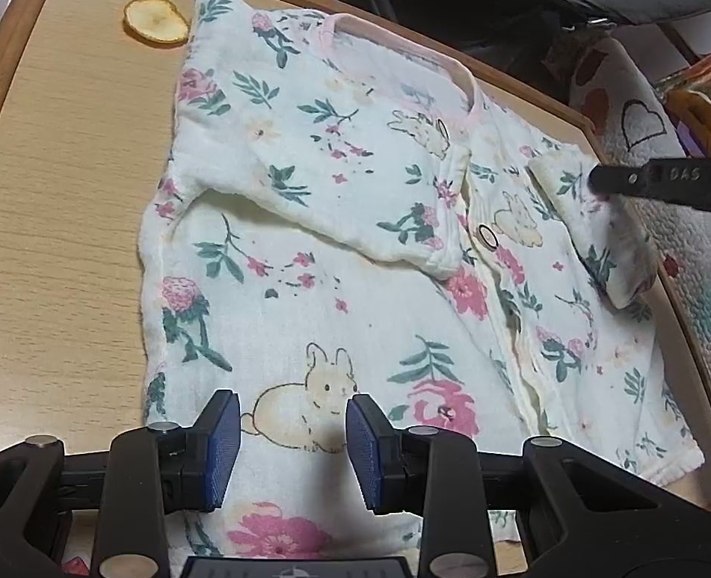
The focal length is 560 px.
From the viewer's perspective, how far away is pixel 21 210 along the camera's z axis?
0.165 meters

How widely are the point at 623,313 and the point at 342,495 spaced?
0.799 ft

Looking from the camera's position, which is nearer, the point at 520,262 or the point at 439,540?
the point at 439,540

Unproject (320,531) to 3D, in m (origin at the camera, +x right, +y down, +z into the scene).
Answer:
(-0.009, 0.073, 0.157)

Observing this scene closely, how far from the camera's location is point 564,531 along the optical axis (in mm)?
69

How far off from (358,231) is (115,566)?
18.4cm

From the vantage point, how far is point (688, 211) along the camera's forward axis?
0.893 meters

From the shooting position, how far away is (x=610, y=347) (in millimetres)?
307

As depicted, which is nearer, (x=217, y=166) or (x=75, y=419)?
(x=75, y=419)

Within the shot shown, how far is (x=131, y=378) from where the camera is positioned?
15.8 centimetres

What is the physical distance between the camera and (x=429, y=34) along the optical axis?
2.462 ft

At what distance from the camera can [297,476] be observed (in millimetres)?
165

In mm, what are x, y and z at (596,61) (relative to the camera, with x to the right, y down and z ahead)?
(560, -507, 1119)

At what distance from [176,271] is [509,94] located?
368 millimetres

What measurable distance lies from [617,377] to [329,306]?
0.188m

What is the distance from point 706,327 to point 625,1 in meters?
0.563

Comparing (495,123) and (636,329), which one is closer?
(636,329)

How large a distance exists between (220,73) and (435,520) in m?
0.219

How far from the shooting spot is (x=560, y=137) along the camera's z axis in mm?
456

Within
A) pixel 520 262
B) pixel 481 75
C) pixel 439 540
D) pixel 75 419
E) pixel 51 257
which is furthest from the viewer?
pixel 481 75

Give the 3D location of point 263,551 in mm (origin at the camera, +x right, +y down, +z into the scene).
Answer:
(-25, 75, 145)

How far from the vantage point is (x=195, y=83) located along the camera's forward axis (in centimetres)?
22.2

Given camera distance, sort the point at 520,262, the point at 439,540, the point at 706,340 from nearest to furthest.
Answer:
1. the point at 439,540
2. the point at 520,262
3. the point at 706,340
